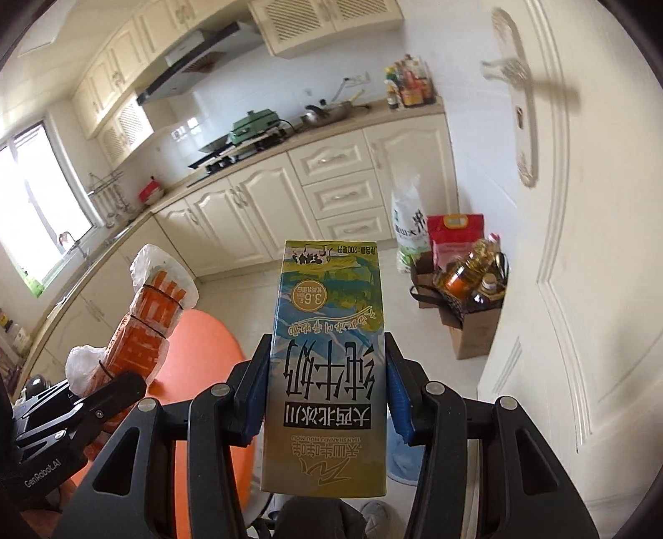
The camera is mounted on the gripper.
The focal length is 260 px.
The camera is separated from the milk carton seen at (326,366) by 9.7 centimetres.
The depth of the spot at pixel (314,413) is 8.6 centimetres.
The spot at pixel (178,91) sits 136.1 centimetres from the camera.
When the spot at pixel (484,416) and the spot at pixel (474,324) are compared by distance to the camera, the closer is the spot at pixel (484,416).
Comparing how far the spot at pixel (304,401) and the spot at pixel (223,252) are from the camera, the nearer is the spot at pixel (304,401).
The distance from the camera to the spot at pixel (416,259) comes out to 121.4 centimetres.
